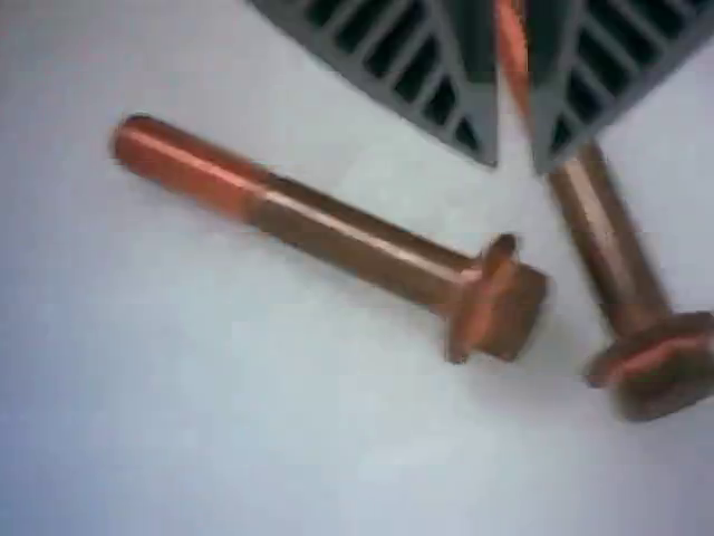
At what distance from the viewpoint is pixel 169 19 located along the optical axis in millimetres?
146

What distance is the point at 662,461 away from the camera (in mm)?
206

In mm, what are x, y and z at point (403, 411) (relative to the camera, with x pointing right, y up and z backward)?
(23, -58, -197)

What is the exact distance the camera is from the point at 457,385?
19.3 centimetres

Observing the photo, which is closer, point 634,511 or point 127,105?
point 127,105

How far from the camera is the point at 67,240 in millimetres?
169

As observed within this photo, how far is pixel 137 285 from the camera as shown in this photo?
0.176 meters

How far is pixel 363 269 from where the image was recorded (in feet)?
0.481

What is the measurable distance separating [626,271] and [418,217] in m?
0.065

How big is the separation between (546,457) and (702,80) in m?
0.145

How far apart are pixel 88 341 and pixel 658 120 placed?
0.204m

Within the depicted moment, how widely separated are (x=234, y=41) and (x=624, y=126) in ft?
0.395

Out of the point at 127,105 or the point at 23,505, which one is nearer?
the point at 127,105

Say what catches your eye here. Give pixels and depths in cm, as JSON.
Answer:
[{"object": "copper bolt", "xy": [336, 239], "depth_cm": 14.5}]

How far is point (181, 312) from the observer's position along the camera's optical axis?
180mm

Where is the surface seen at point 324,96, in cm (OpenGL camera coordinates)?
(-0.6, 5.0, -15.4)

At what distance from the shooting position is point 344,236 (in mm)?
145
